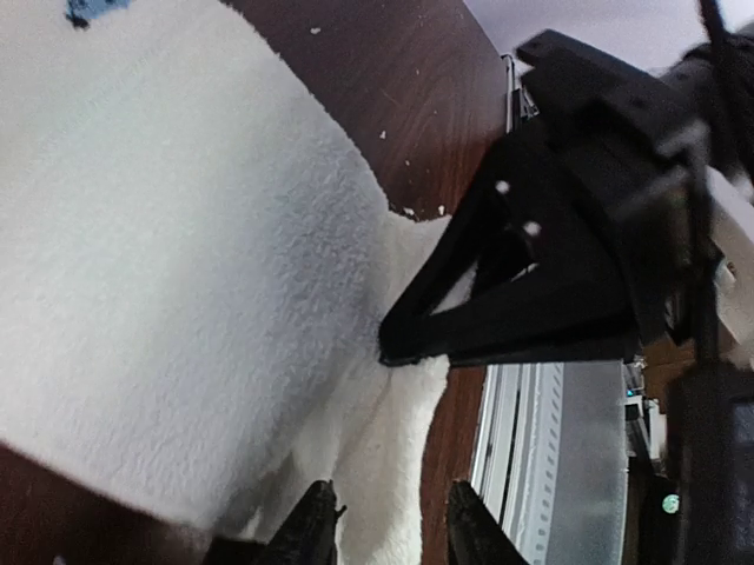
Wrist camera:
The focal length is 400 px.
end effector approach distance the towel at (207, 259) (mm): 29
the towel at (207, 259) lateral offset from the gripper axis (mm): left: 49
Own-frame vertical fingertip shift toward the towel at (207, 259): up
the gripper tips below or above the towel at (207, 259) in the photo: below
